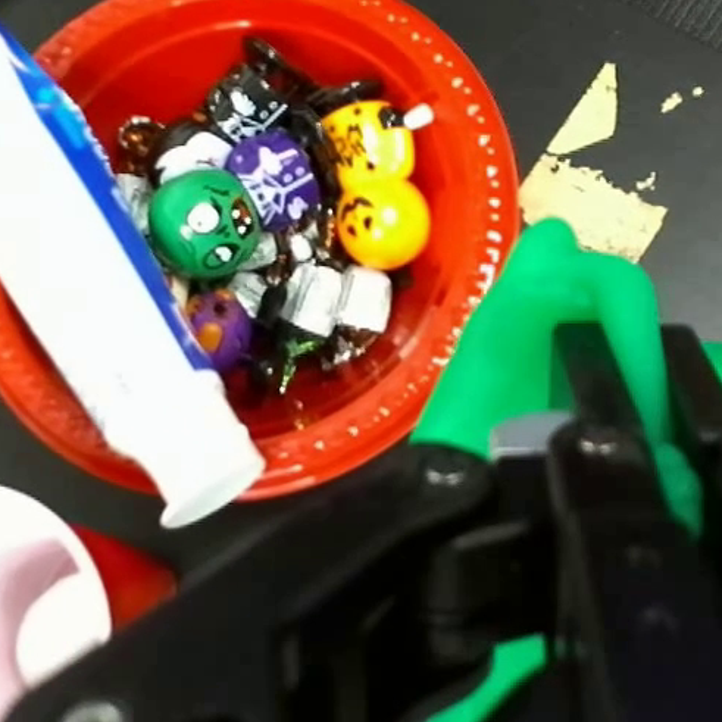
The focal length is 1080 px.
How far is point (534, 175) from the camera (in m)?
0.382
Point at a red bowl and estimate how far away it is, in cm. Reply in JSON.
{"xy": [138, 61], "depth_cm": 36.2}
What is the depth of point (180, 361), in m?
0.290
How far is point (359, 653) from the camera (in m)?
0.109
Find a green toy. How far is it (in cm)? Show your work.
Position in the image: (203, 219)
Edges: (193, 171), (214, 276)
Span in pixels = √((214 − 193)² + (276 − 171)²) = 107 px
True span ≈ 3.2 cm
Distance = focal length × true span ÷ span in pixels = 1080 × 3.2 ÷ 107 = 32.3 cm
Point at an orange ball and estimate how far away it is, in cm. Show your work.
Position in the image: (380, 208)
Edges: (339, 229), (430, 222)
Span in pixels = √((430 − 339)² + (229 − 222)²) = 91 px
True span ≈ 2.9 cm
Distance = focal length × true span ÷ span in pixels = 1080 × 2.9 ÷ 91 = 34.4 cm
